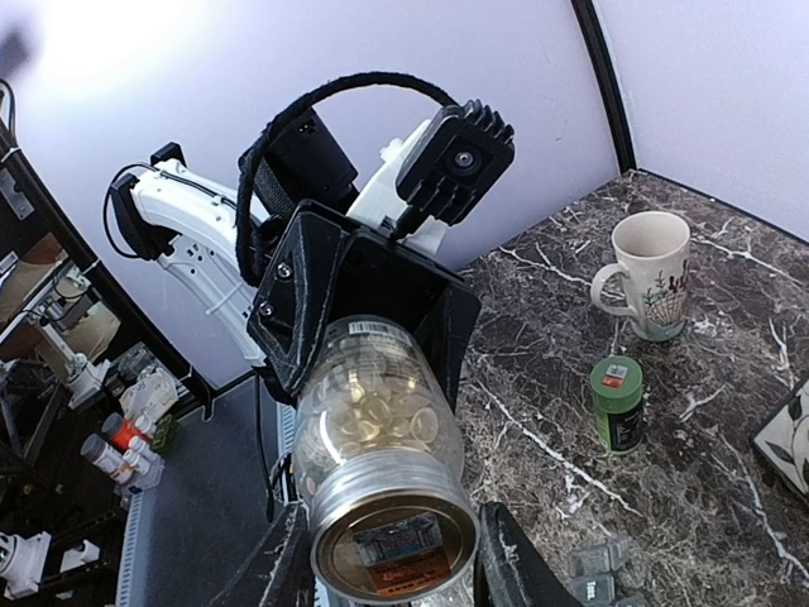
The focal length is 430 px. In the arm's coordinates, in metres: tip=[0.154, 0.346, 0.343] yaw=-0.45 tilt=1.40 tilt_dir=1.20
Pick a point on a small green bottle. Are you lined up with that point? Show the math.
Small green bottle: at (616, 378)
Going straight down, the gripper lands at: (393, 524)
Gap right in the image: about 0.115 m
Gap up in the image: about 0.199 m
Image right, in the arm's axes = (cos(yaw), sin(yaw)) = (cos(-0.45), sin(-0.45)) = (0.900, -0.435)
Image up, in the arm's axes = (-sin(yaw), cos(yaw)) = (0.435, 0.900)
Move = gap right * image right + gap up * image up = 0.115 * (0.900, -0.435) + 0.199 * (0.435, 0.900) = (0.190, 0.129) m
Target = tip + move = (0.154, 0.346) + (0.190, 0.129) = (0.344, 0.475) m
Length of the move = sqrt(0.190^2 + 0.129^2) = 0.230 m
Lined up (within 0.02 m)? 0.230 >= 0.02, so no
